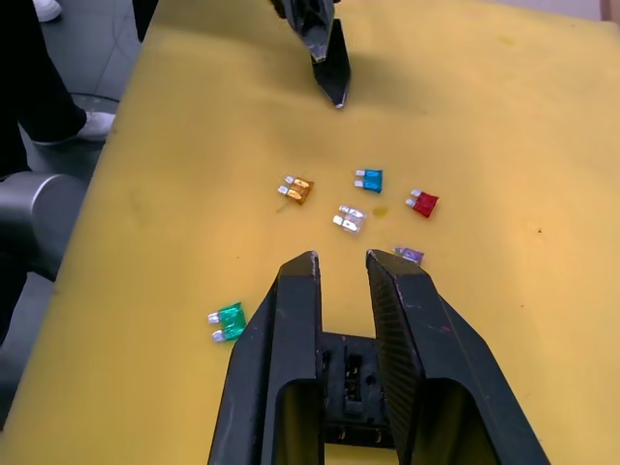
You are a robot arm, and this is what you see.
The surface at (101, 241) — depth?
20.6cm
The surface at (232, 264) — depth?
21.5cm
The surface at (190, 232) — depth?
22.0cm
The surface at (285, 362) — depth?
6.3cm
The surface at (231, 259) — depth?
21.6cm
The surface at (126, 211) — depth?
21.8cm
